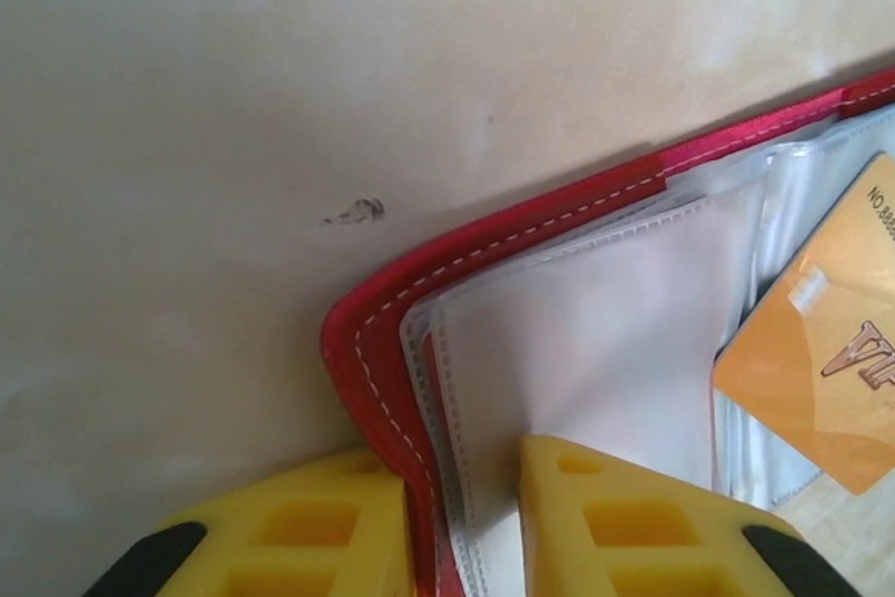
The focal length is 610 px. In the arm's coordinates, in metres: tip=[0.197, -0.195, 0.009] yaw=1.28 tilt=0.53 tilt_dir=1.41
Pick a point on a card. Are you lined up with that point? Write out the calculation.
Card: at (851, 358)
Spot straight below the gripper: (473, 461)
Gap right in the image ≈ 0.089 m
Gap up in the image ≈ -0.006 m (measured parallel to the ground, though from here the point appears above the landing spot)
Image right, in the arm's axes = (cos(yaw), sin(yaw)) = (cos(1.28), sin(1.28)) = (0.287, 0.958)
Image up, in the arm's axes = (-sin(yaw), cos(yaw)) = (-0.958, 0.287)
Move = gap right × image right + gap up × image up = 0.089 × (0.287, 0.958) + (-0.006) × (-0.958, 0.287) = (0.031, 0.084) m
New position = tip + move = (0.197, -0.195) + (0.031, 0.084) = (0.228, -0.111) m
Distance to move = √(0.031² + 0.084²) = 0.090 m
Lined up (within 0.02 m)? 0.090 ≥ 0.02, so no
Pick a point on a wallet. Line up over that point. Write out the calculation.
Wallet: at (573, 315)
Spot straight below the gripper: (473, 461)
Gap right in the image ≈ 0.015 m
Gap up in the image ≈ 0.023 m
Image right, in the arm's axes = (cos(yaw), sin(yaw)) = (cos(1.28), sin(1.28)) = (0.287, 0.958)
Image up, in the arm's axes = (-sin(yaw), cos(yaw)) = (-0.958, 0.287)
Move = gap right × image right + gap up × image up = 0.015 × (0.287, 0.958) + 0.023 × (-0.958, 0.287) = (-0.018, 0.021) m
New position = tip + move = (0.197, -0.195) + (-0.018, 0.021) = (0.179, -0.174) m
Distance to move = √((-0.018)² + 0.021²) = 0.028 m
Lined up already (within 0.02 m)? 0.028 ≥ 0.02, so no
